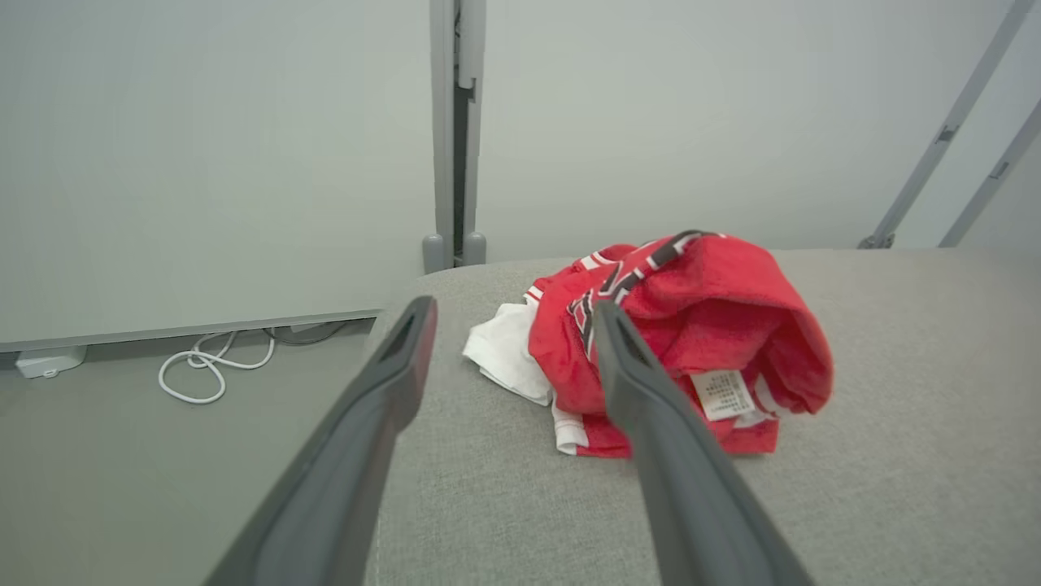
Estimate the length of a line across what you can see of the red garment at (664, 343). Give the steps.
Physical size ~ 15.6 cm
Edge pixels: (528, 348), (824, 338)
Size in the image = sqrt((824 - 528)**2 + (348 - 338)**2) = 296 px
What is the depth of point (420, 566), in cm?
20.8
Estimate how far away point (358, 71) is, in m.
0.537
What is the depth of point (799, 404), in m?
0.205
